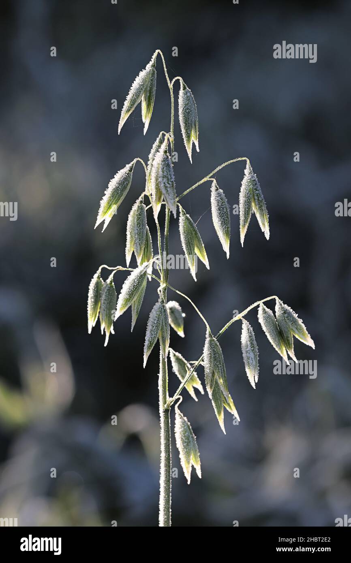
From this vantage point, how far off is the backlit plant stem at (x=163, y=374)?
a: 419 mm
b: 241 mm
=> b
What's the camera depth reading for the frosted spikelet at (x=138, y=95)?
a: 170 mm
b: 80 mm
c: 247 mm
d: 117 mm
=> c
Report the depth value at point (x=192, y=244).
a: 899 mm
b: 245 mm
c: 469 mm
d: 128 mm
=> b
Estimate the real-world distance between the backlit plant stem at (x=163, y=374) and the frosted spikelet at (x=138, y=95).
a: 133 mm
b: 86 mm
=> b
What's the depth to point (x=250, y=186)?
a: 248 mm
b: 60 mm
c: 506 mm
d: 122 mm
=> a
